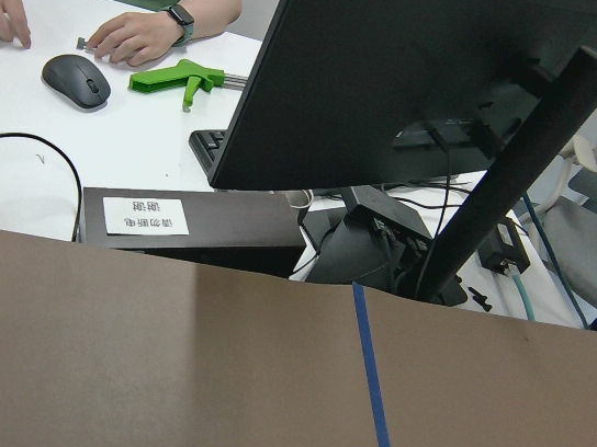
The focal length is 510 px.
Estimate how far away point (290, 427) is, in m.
0.355
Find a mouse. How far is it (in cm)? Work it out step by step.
Position in the image: (71, 75)
Endpoints: (49, 59), (107, 98)
Size in the image = √((107 - 49)² + (98 - 59)²) = 70 px
Real size ≈ 9.6 cm
Depth = focal length · real size / size in the image = 510 · 9.6 / 70 = 69.9 cm
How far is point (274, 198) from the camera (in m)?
0.581
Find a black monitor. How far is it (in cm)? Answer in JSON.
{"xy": [410, 58], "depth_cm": 41.1}
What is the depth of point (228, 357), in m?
0.379
